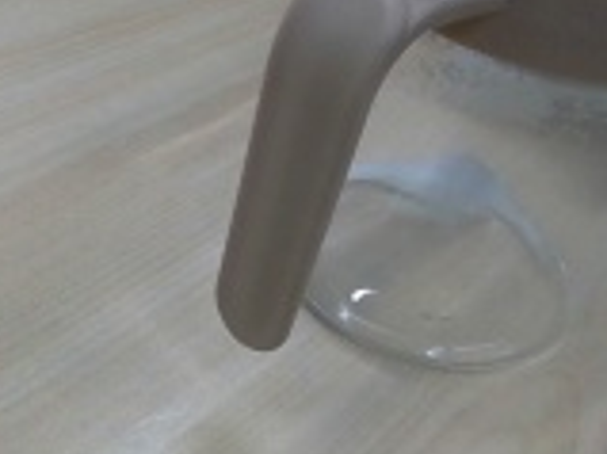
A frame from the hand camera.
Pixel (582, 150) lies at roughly 15 cm from the camera.
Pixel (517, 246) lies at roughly 17 cm from the camera.
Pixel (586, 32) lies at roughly 13 cm from the camera.
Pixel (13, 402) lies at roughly 16 cm from the camera.
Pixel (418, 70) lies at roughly 15 cm from the camera.
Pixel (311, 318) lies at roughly 19 cm from the camera.
